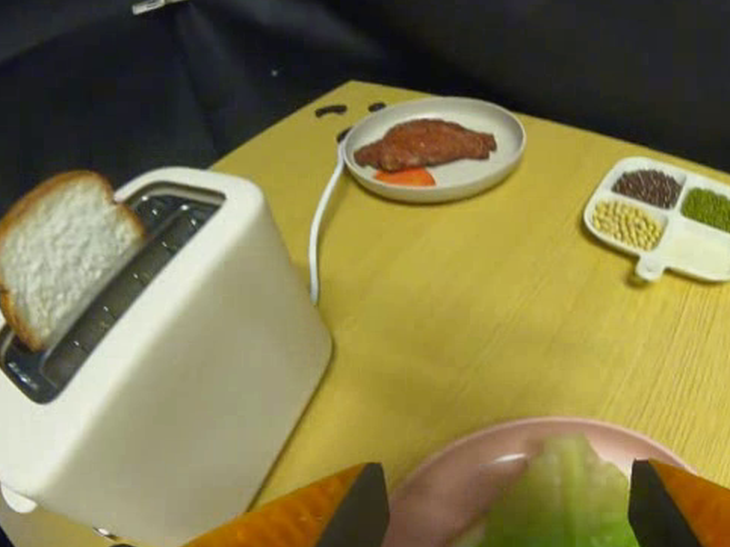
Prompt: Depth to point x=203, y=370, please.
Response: 236 millimetres

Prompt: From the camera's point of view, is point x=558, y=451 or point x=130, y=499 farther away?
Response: Point x=558, y=451

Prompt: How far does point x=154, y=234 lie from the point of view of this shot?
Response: 262 millimetres

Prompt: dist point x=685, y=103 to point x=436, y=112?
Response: 324 millimetres

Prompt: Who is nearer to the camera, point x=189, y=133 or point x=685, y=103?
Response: Point x=685, y=103

